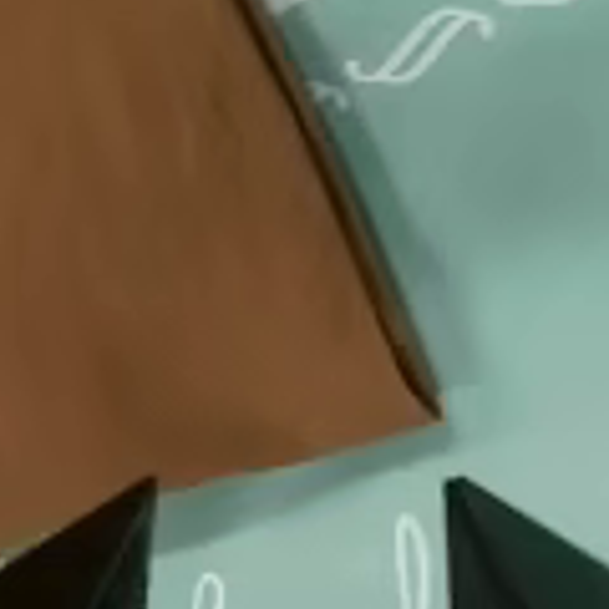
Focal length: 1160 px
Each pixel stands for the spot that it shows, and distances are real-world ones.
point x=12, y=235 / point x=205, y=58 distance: 84 mm
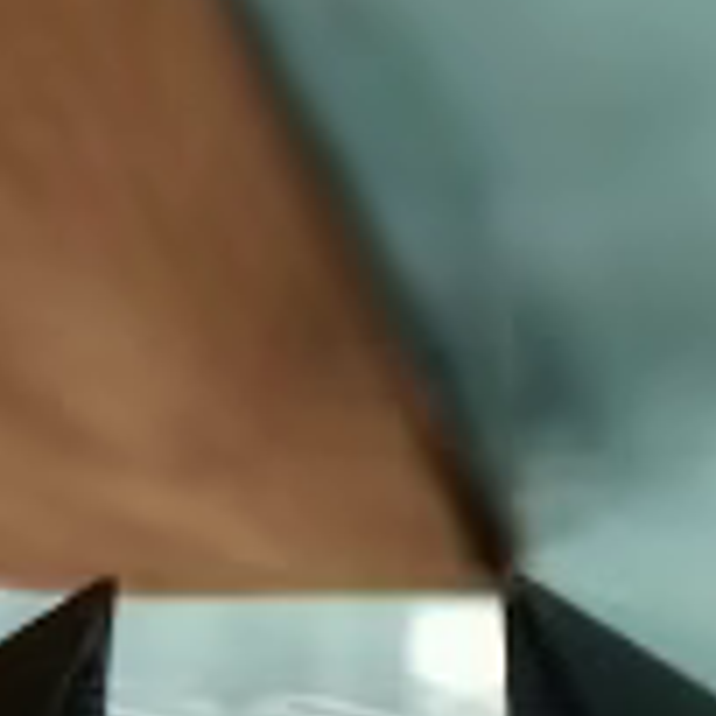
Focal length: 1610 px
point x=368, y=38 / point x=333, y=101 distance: 9 mm
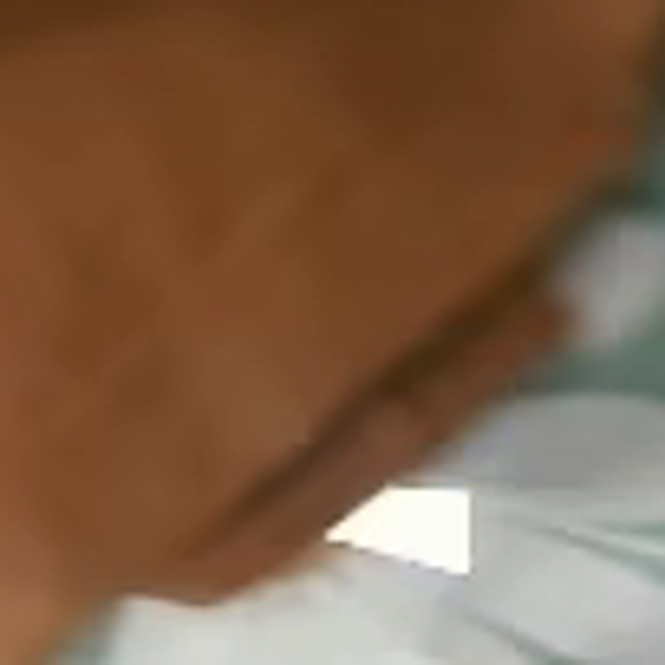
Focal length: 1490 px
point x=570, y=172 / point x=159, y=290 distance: 50 mm
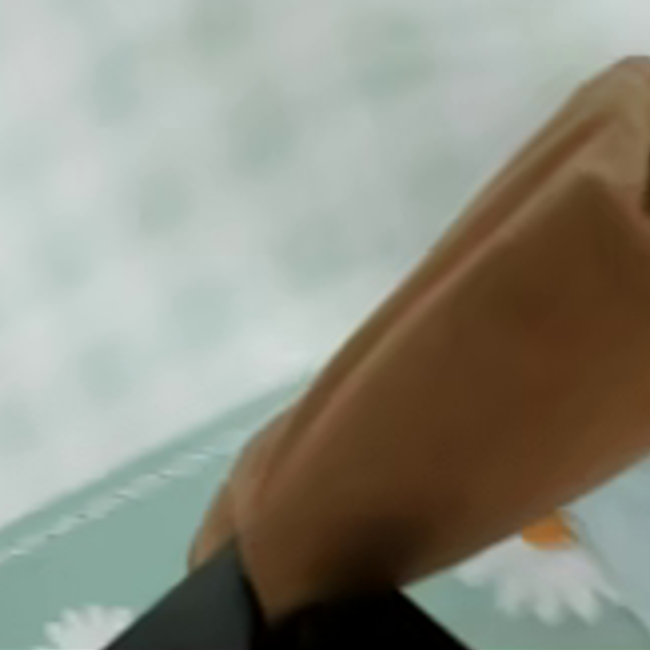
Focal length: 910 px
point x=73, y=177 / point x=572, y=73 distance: 312 mm
